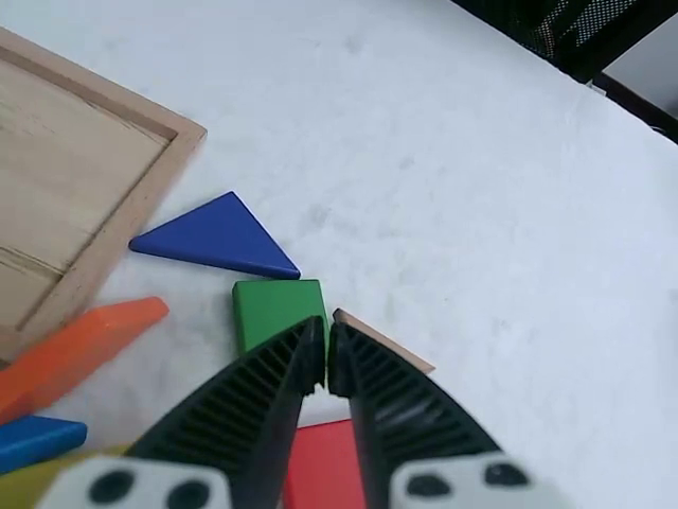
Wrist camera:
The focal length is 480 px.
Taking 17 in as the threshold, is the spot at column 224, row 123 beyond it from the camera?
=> No
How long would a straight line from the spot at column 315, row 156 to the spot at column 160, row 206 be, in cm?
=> It comes to 7.2 cm.
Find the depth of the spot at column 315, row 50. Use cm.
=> Around 25.3 cm.
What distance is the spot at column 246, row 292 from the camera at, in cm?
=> It's roughly 17.3 cm from the lens.
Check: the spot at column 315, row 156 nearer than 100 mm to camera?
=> No
